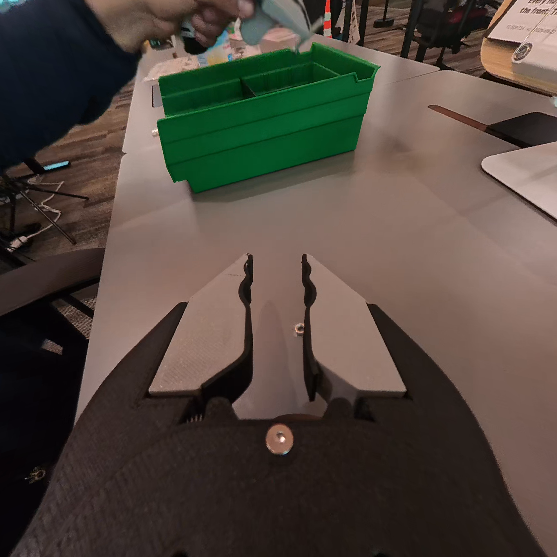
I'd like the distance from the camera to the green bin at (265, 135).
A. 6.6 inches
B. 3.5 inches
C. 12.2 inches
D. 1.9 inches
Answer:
C. 12.2 inches
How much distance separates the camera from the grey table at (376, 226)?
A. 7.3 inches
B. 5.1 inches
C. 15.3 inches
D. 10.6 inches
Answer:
D. 10.6 inches
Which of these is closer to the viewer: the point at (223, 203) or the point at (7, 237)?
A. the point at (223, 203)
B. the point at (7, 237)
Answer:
A. the point at (223, 203)
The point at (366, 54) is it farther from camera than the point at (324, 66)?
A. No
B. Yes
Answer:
B. Yes
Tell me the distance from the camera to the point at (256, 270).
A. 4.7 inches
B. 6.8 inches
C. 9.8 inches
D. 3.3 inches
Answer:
C. 9.8 inches
